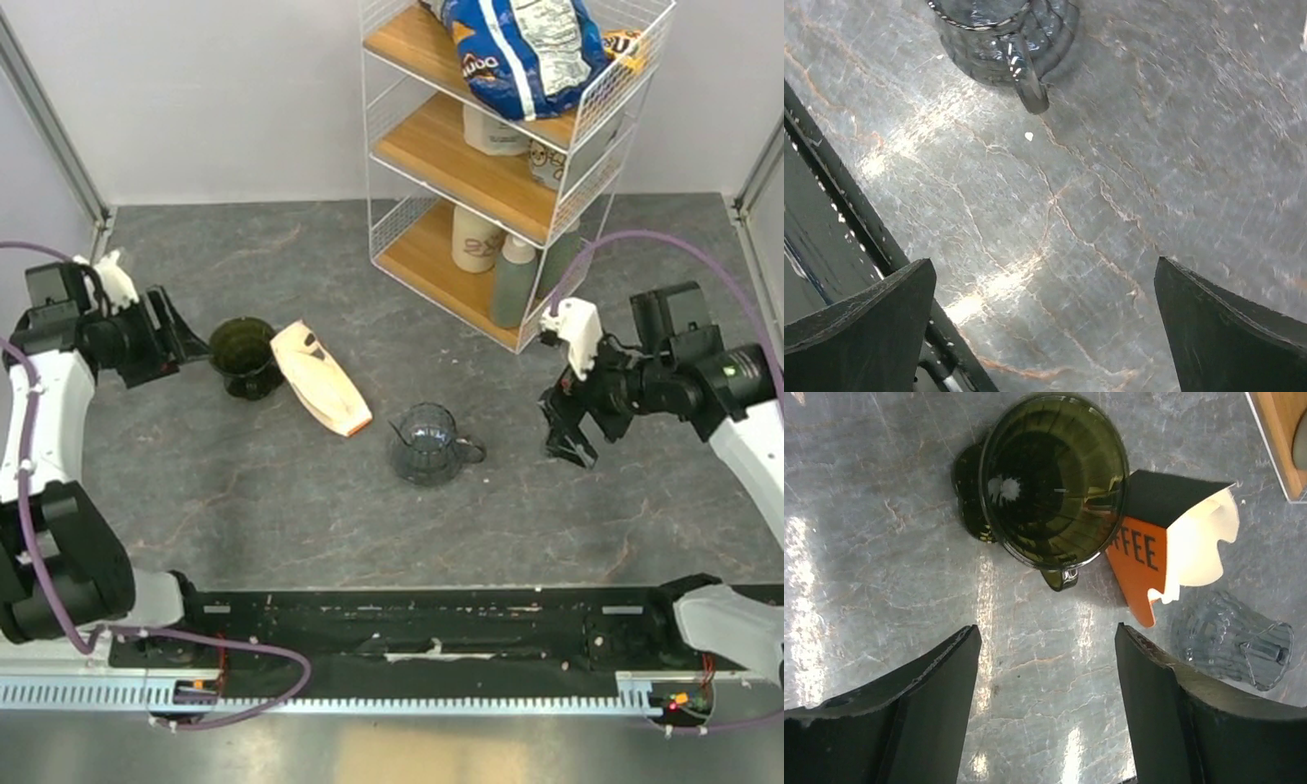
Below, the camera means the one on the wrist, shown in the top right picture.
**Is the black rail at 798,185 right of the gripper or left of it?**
Left

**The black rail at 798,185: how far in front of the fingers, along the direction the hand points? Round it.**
Roughly 17 centimetres

